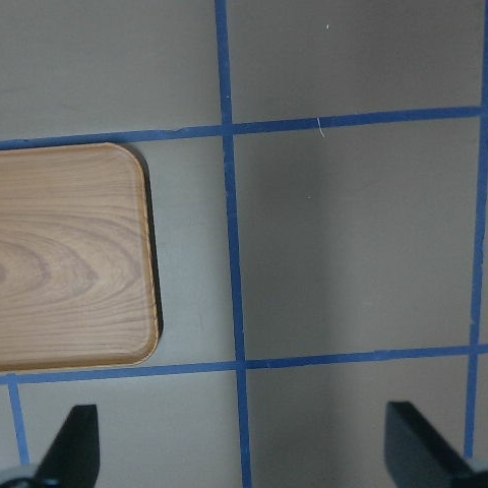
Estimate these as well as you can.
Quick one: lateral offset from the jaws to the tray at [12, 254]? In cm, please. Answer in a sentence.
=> I need to move sideways to line up with the tray at [12, 254], and the move is 20.2 centimeters to the left.
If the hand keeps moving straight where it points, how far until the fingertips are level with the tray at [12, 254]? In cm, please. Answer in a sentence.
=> To be level with the tray at [12, 254], the gripper must still advance 31.2 centimeters.
